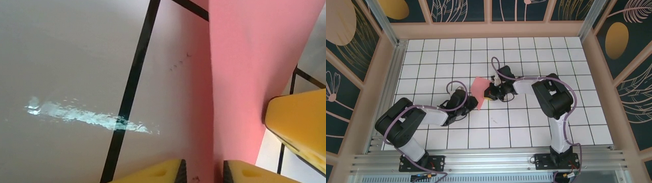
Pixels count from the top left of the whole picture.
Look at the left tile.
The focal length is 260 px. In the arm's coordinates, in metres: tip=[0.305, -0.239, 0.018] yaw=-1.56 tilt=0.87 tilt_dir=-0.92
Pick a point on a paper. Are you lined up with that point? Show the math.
Paper: pixel (269, 16)
Going straight down, the gripper lands at: (185, 164)
Error right in the picture ≈ 0.055 m
Error up in the picture ≈ 0.067 m
Picture right, in the arm's axes = (cos(yaw), sin(yaw)) = (cos(-1.56), sin(-1.56)) = (0.011, -1.000)
Picture up, in the arm's axes = (-sin(yaw), cos(yaw)) = (1.000, 0.011)
Move = error right × picture right + error up × picture up = 0.055 × (0.011, -1.000) + 0.067 × (1.000, 0.011) = (0.068, -0.054) m
Goal = tip + move = (0.305, -0.239) + (0.068, -0.054) = (0.373, -0.293) m
Length of the move = √(0.068² + (-0.054)²) = 0.087 m
Lined up (within 0.02 m)? 0.087 ≥ 0.02, so no
